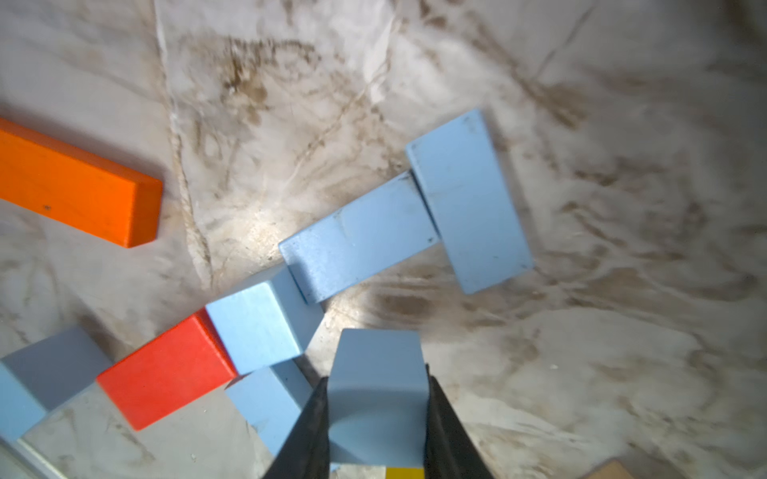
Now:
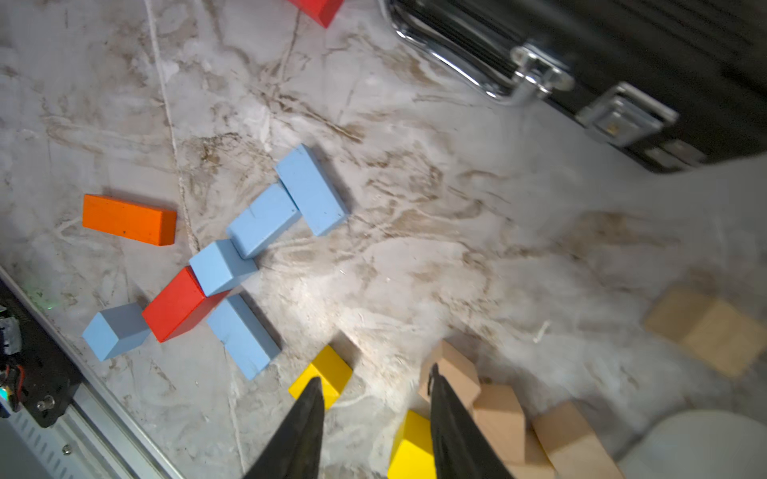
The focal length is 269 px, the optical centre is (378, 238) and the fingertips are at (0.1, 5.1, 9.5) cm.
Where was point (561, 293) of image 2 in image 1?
out of view
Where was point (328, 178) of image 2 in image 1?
[509, 189]
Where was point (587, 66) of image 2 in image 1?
out of view
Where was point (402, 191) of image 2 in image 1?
[624, 233]
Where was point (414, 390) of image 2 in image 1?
out of view
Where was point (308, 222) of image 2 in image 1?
[456, 265]
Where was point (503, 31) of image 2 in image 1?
out of view
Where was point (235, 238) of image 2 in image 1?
[298, 266]
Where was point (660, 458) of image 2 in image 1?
out of view
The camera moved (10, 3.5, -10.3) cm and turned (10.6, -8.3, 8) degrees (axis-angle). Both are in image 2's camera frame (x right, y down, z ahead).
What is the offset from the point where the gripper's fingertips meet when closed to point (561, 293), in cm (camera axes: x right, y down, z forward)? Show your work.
In image 1: out of view, so can't triangulate
Depth by eye ~ 18.0 cm
Right of the camera ~ 12.3 cm
Down from the camera ~ 3.4 cm
Offset = (right, down, depth) - fingertips = (12.3, 3.4, 18.0) - (0.1, 5.1, 9.5) = (12.2, -1.7, 8.5) cm
Is that point where the fingertips would close? no
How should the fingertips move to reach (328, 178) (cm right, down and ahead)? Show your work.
In image 1: (509, 189)
Lens distortion: small
Corrected for the turn = (509, 189) rotated by (-10.6, 8.3, -8) degrees = (552, 216)
Parallax in x = 552 - 328 = 224 px
Pixels from centre = 552 - 378 = 174 px
Depth = (focal length * move right - pixels from centre * move ahead) / parallax = (269 * 10 - 174 * (-10.3)) / 224 = (2690 - (-1792.2)) / 224 = 4482.2 / 224 = 20.0 cm
Right of the camera ~ -3.7 cm
Down from the camera ~ -4.2 cm
Offset = (right, down, depth) - fingertips = (-3.7, -4.2, 20.0) - (0.1, 5.1, 9.5) = (-3.8, -9.3, 10.5) cm
Is that point where the fingertips would close? no
